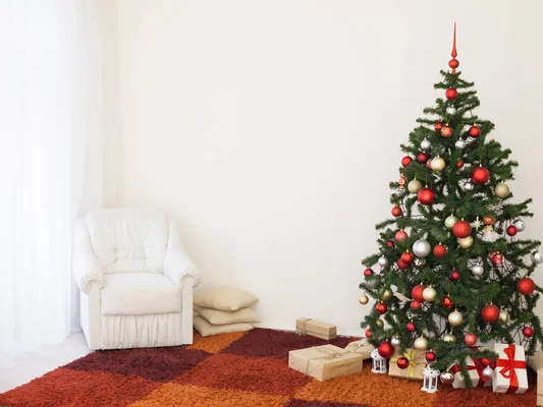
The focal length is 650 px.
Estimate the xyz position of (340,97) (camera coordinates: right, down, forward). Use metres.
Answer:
(0.49, -0.75, 4.59)

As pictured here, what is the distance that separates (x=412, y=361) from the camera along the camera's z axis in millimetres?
3546

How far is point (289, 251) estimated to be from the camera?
4.76 metres

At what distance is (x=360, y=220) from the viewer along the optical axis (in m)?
4.57

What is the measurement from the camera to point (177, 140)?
5.03 metres

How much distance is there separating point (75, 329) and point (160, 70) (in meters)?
2.04

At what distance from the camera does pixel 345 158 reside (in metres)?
4.59

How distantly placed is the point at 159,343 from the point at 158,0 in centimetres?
262

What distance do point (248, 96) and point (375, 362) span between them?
219 cm

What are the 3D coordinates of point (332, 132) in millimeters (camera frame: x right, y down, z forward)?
(435, -504, 4611)

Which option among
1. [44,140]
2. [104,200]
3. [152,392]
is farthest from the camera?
[104,200]

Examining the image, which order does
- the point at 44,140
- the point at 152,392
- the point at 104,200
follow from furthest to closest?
the point at 104,200 > the point at 44,140 > the point at 152,392

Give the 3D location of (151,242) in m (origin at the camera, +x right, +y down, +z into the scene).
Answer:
(-0.86, 0.28, 4.68)

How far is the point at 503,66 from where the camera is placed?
421 centimetres

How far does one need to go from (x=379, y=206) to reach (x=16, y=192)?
237cm

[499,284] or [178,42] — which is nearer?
[499,284]

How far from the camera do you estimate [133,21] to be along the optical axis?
5087mm

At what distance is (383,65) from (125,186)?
2.20m

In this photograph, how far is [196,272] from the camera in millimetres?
4199

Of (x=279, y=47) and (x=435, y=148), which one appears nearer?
(x=435, y=148)

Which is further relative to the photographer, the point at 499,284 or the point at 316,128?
the point at 316,128

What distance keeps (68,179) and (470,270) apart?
107 inches

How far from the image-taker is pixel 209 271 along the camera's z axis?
4.96 metres
